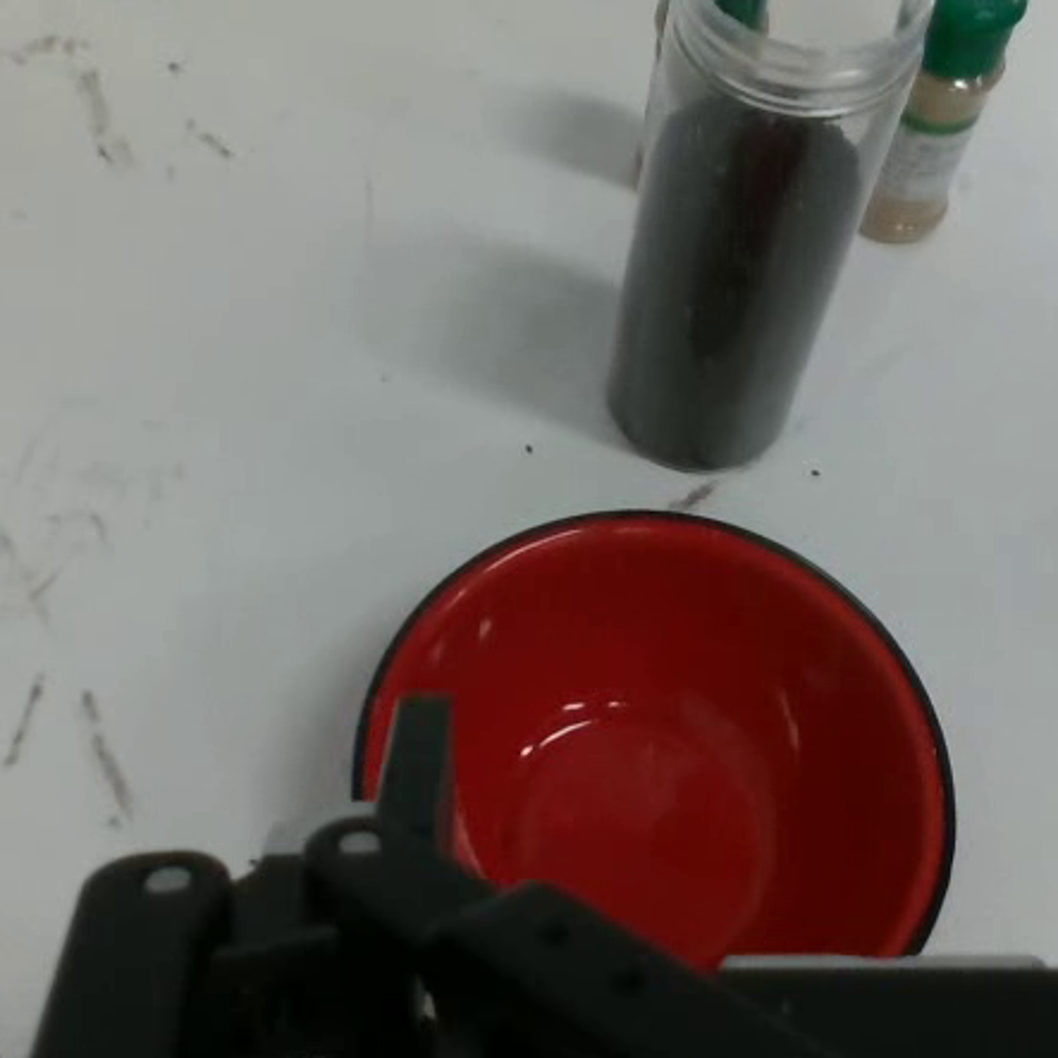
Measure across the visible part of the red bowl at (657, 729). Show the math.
True span ≈ 15.3 cm
Edges: (410, 618), (952, 845)
Apparent span = √((952 − 410)² + (845 − 618)²) = 588 px
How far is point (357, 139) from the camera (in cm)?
55.7
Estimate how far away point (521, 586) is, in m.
0.408
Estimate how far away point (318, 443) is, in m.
0.489
